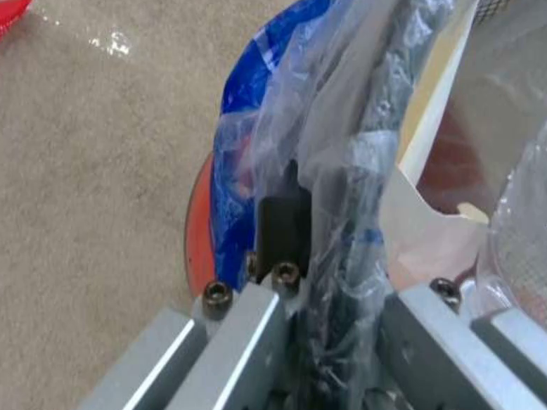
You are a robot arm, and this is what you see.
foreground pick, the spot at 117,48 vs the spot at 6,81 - The spot at 6,81
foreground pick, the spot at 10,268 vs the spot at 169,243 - The spot at 10,268
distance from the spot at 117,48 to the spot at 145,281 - 24 cm
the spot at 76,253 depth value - 38 cm
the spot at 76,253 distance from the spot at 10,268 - 6 cm
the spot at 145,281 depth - 41 cm
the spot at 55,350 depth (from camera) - 36 cm
